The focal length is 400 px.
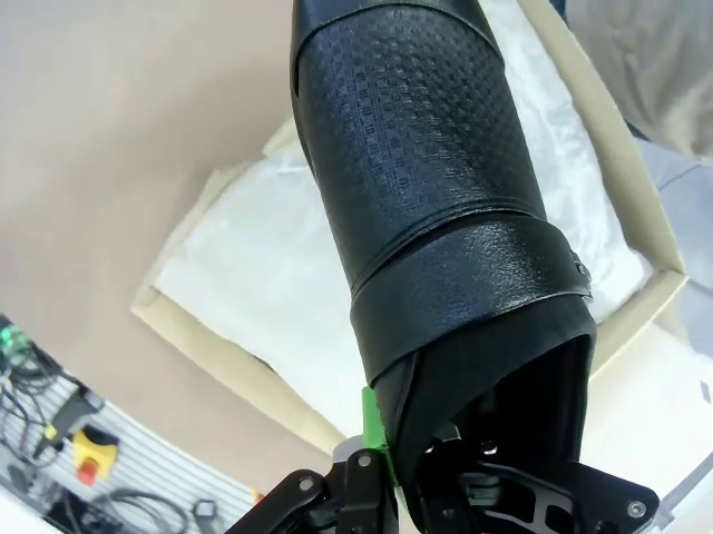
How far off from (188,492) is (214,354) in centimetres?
49.9

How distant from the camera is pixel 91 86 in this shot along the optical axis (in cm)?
27.8

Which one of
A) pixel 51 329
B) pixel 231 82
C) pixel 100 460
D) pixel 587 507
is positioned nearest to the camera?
pixel 587 507

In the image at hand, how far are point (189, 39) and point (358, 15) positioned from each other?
269 mm

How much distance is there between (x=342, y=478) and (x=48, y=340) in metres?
0.47

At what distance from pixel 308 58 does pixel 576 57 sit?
7.94 inches

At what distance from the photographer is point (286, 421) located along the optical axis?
41.4cm

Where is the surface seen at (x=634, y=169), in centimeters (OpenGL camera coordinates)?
(20.6, 9.1, -25.1)

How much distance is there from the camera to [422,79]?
9.9 cm

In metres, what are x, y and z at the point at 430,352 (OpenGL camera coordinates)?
(0.016, -0.015, -0.095)

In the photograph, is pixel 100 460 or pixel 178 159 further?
pixel 100 460

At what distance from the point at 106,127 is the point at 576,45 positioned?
0.39m

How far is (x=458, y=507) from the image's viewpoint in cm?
8.4

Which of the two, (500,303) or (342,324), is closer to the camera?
(500,303)

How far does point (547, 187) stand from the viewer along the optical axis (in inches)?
10.57

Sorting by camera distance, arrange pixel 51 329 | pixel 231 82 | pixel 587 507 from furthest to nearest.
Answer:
pixel 51 329, pixel 231 82, pixel 587 507

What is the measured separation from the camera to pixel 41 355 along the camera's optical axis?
480mm

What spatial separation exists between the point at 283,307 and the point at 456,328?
0.24 meters

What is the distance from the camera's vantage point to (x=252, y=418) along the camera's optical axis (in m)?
0.45

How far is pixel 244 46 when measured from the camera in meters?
0.29

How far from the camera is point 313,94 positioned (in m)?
0.11

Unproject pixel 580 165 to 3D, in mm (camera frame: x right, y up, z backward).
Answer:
(164, 94, -266)

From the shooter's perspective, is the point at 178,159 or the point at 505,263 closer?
the point at 505,263
